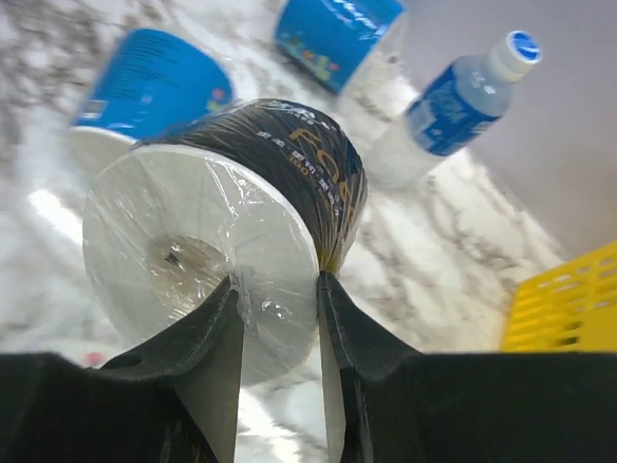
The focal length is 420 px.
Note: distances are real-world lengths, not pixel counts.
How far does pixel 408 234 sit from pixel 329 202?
0.327m

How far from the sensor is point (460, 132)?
356 mm

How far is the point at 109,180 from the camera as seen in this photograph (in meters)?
0.139

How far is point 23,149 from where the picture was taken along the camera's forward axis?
35.8cm

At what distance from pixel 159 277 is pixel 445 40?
1.515 feet

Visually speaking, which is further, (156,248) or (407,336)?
(407,336)

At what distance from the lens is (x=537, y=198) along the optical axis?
20.84 inches

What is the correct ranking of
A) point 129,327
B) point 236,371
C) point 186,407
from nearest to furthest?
point 186,407
point 236,371
point 129,327

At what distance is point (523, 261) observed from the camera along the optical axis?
20.41 inches

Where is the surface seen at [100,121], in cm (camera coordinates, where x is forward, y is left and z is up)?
(28.5, 14.5, 7.7)

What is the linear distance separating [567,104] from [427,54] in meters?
0.169

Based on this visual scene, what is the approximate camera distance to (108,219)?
14.7cm

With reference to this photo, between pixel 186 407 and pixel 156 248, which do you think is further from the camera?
pixel 156 248

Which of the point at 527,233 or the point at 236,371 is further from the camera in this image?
the point at 527,233

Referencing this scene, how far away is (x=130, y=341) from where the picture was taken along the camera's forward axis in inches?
6.83

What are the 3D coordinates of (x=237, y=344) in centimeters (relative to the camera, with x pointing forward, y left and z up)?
(10.8, 1.9, -2.9)

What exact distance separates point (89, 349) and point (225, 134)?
0.896 feet

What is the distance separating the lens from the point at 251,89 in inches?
18.01

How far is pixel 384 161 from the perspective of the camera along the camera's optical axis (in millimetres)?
442

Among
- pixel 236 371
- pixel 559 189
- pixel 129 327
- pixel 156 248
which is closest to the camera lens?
pixel 236 371

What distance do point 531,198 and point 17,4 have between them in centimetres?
61.5

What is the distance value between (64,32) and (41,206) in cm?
18.6

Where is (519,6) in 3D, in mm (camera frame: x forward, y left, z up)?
(411, -210, 224)
